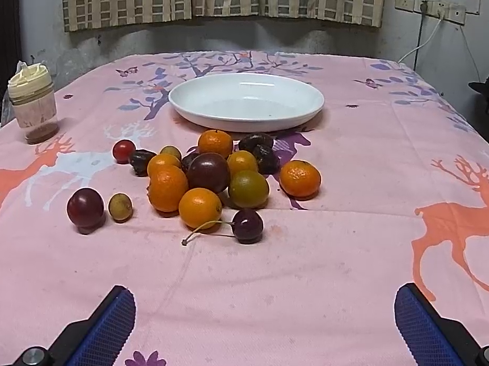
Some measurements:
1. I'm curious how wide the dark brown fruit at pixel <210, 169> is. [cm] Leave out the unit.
4.1
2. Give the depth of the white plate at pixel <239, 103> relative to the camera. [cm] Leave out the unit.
55.6
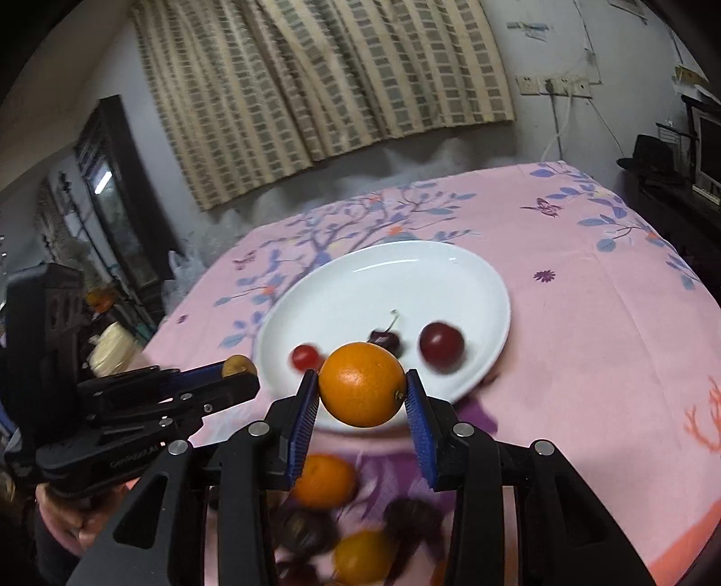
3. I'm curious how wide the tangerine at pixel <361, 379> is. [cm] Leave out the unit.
3.7
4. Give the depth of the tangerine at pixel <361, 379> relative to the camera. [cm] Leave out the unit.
10.5
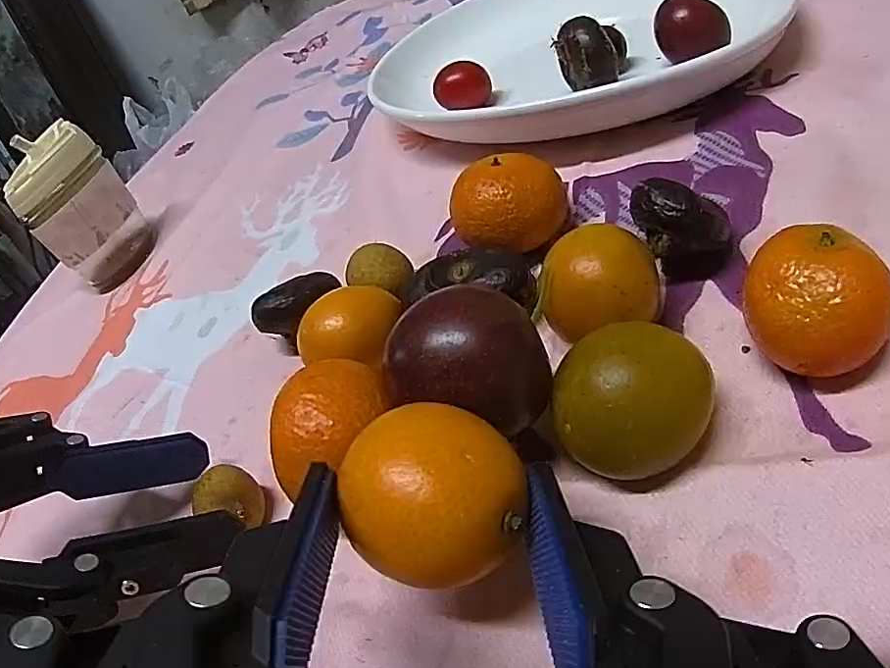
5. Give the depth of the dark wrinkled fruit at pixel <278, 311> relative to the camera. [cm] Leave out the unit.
23.5
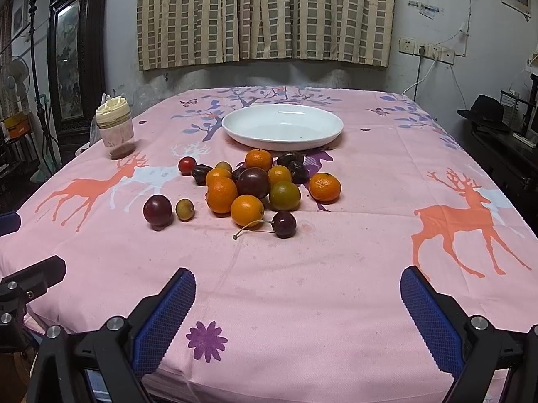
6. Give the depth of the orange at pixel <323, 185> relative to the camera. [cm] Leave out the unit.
33.4
